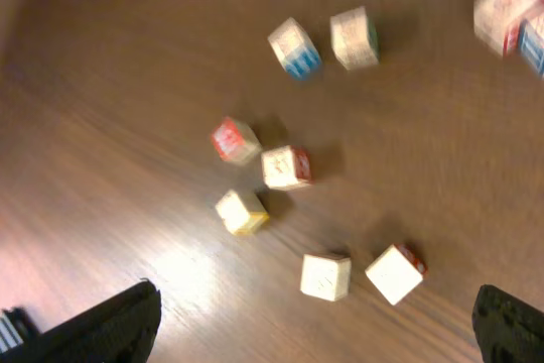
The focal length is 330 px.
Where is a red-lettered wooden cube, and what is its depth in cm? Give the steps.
Position in the image: (234, 139)
Opposite edges: (219, 127), (251, 159)
Size in the image = sqrt((251 - 219)**2 + (159 - 127)**2) = 45 px
True size ~ 4.5 cm
Depth = focal length * true size / size in the image = 330 * 4.5 / 45 = 33.0 cm
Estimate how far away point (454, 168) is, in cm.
25.0
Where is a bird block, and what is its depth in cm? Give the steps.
Position in the image: (397, 271)
Opposite edges: (380, 255), (412, 289)
Size in the image = sqrt((412 - 380)**2 + (289 - 255)**2) = 47 px
True size ~ 3.1 cm
Depth = focal length * true size / size in the image = 330 * 3.1 / 47 = 21.8 cm
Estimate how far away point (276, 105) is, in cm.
33.4
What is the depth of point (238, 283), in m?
0.330
